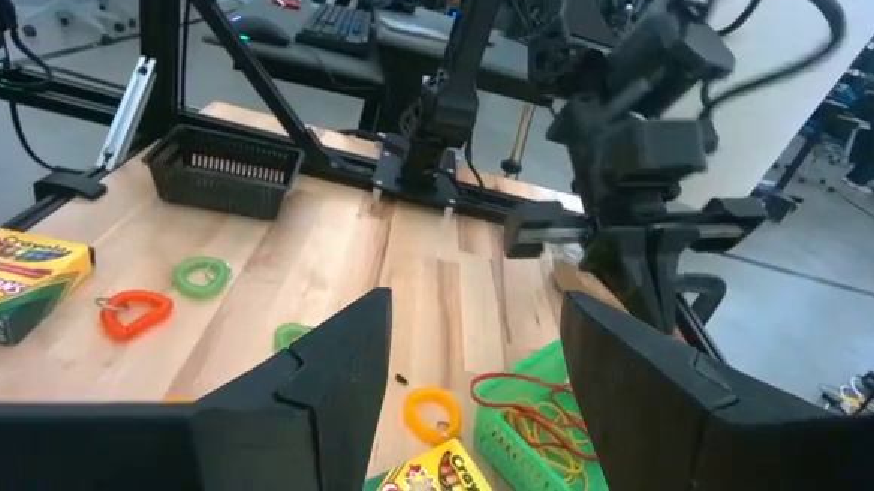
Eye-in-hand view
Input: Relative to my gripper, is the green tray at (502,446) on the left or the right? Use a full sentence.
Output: Aligning the TCP with the green tray at (502,446) requires a shift to the right.
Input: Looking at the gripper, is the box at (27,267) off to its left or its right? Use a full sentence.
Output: Aligning the TCP with the box at (27,267) requires a shift to the left.
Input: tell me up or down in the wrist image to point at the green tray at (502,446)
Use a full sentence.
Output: In my own camera frame, to point at the green tray at (502,446) I have to go down.
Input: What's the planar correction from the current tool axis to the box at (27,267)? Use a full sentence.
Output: To center the box at (27,267) on the tool axis, the gripper moves 34.0 cm left and 11.0 cm down.
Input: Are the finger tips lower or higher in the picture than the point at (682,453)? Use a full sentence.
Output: In the picture, the finger tips appear higher than the point at (682,453).
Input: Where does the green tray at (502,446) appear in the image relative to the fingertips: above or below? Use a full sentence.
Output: In the image, the green tray at (502,446) is below the fingertips.
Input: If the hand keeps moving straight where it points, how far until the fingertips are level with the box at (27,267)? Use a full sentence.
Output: In the pointing direction, the distance still to close between the jaws and the box at (27,267) is 25.0 cm.
